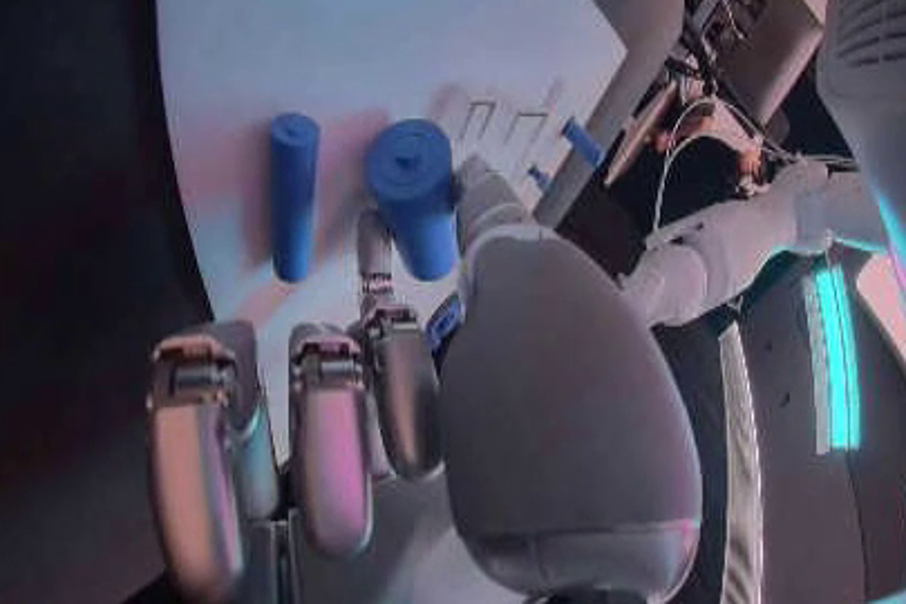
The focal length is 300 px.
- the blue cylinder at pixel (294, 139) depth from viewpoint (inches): 2.8
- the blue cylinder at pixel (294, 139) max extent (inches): 1.9
